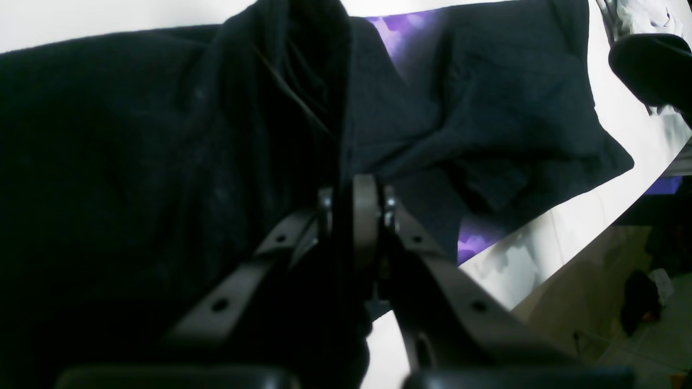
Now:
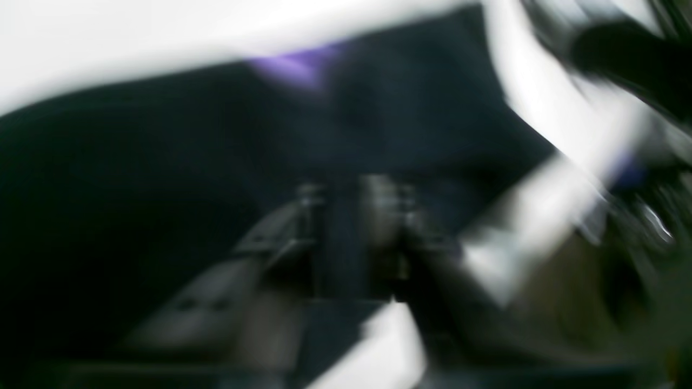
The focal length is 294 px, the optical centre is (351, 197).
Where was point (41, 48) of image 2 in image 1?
out of view
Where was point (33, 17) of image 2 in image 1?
out of view
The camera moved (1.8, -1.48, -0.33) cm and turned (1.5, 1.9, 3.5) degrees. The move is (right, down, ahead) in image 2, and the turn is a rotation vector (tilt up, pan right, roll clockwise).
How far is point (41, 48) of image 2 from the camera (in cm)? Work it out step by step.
In image 1: out of view, so can't triangulate
Estimated depth ≈ 10.7 cm
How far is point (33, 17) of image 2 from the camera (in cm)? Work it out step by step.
In image 1: out of view, so can't triangulate
Estimated depth ≈ 10.6 cm
